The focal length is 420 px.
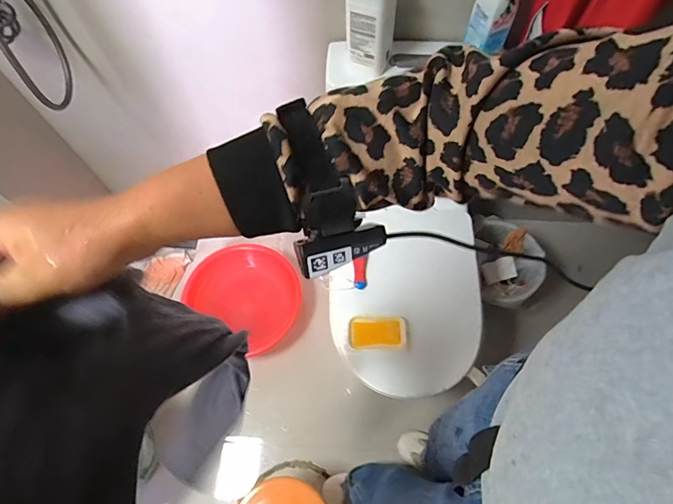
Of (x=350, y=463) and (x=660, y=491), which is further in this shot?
(x=350, y=463)

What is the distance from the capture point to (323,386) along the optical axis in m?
1.298

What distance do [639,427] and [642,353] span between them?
33mm

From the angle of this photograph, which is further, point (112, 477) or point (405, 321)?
point (405, 321)

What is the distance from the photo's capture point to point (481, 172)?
0.264 meters

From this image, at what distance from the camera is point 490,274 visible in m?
1.232

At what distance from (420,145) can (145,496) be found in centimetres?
125.0

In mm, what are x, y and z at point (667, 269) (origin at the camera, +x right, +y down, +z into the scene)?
(138, 7, 173)

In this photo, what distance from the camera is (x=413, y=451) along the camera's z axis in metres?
1.185

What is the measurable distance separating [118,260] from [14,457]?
13.8 centimetres

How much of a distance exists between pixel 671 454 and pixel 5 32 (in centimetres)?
123.5

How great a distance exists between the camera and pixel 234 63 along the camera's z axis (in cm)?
107.4

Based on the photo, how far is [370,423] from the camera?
1.278 meters

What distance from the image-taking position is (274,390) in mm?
1285

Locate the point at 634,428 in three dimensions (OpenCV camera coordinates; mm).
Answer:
(133, 79, 185)

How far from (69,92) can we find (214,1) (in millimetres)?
462

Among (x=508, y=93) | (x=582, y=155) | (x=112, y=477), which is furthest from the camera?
(x=112, y=477)

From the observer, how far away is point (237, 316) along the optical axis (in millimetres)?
1266

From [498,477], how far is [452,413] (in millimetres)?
494

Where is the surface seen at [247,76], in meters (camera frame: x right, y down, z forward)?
(-0.234, -0.465, 1.116)

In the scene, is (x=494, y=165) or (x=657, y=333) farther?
(x=494, y=165)

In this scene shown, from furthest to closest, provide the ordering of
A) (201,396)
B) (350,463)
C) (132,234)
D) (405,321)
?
(350,463), (405,321), (201,396), (132,234)

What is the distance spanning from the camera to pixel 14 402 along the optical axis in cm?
26.2
